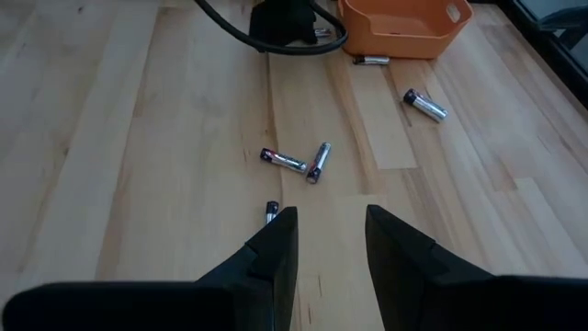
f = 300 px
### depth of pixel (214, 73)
Close to 13.1in.

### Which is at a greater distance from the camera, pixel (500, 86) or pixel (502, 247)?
My answer is pixel (500, 86).

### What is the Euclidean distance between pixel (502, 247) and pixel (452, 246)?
That's roughly 1.8in.

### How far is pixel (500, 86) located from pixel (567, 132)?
Best guess: 3.5in.

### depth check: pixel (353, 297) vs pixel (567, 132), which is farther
Pixel (567, 132) sits farther back.

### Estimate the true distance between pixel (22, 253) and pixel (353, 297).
That's roughly 9.5in.

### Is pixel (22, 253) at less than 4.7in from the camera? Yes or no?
no

